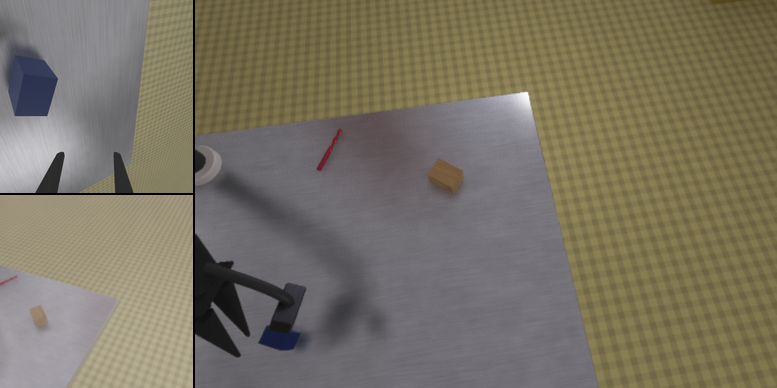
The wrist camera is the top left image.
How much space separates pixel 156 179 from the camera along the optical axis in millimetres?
2454

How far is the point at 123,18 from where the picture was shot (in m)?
0.23

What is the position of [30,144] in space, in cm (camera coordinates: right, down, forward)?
(-8.9, 6.5, 25.5)

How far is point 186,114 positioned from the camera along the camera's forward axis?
1935 millimetres

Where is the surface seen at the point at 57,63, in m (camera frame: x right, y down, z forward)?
(-0.045, -0.037, 0.214)

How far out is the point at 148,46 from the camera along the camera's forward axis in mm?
1195

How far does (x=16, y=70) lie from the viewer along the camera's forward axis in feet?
0.57

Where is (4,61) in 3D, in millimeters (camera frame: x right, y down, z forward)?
(-90, -35, 186)

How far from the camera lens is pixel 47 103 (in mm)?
179

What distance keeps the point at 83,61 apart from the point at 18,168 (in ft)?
0.58

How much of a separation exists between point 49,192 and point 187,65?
1638mm

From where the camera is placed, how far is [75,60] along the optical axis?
0.22 meters

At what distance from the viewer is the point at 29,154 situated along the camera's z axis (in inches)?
10.35

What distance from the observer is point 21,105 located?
16.7cm
